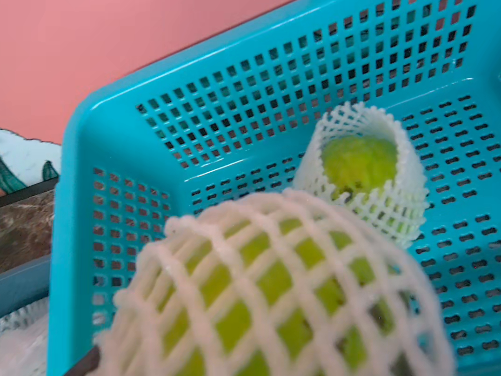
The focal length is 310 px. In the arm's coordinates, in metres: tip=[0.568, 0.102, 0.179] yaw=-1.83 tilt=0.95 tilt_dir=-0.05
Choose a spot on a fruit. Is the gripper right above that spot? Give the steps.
Fruit: pixel (357, 158)
Where the gripper would land: (309, 351)
Gap right in the picture ≈ 0.045 m
Gap up in the picture ≈ 0.092 m
Picture right, in the arm's axes = (cos(yaw), sin(yaw)) = (cos(-1.83), sin(-1.83)) = (-0.256, -0.967)
Picture up, in the arm's axes = (-sin(yaw), cos(yaw)) = (0.967, -0.256)
Move = gap right · picture right + gap up · picture up = 0.045 · (-0.256, -0.967) + 0.092 · (0.967, -0.256) = (0.077, -0.067) m
Goal = tip + move = (0.568, 0.102) + (0.077, -0.067) = (0.645, 0.035) m
Distance to move = √(0.077² + (-0.067)²) = 0.102 m
Lined up (within 0.02 m)? 0.102 ≥ 0.02, so no
